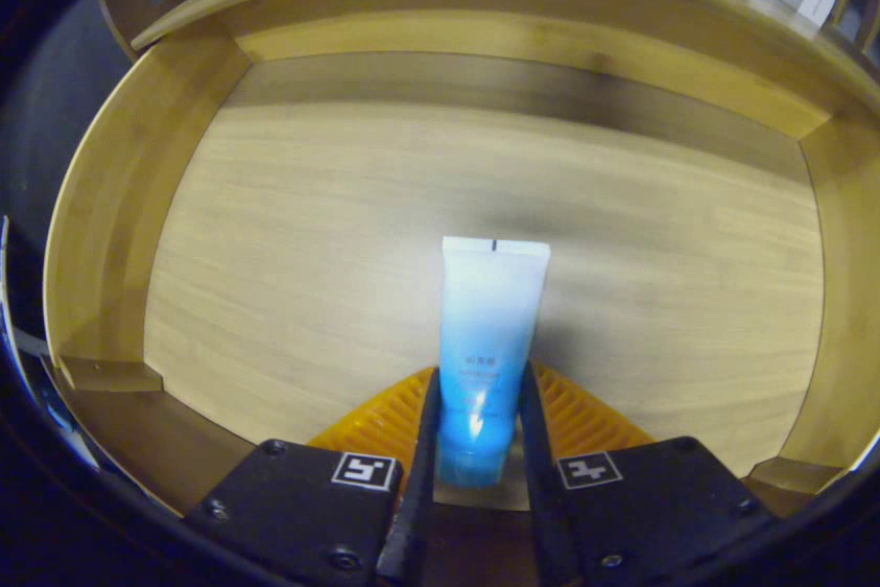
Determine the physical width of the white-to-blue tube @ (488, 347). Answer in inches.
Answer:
roughly 1.3 in
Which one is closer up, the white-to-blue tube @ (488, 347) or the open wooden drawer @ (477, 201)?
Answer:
The white-to-blue tube is nearer.
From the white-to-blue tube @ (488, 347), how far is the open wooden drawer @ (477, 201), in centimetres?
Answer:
Just about 9.1 cm.
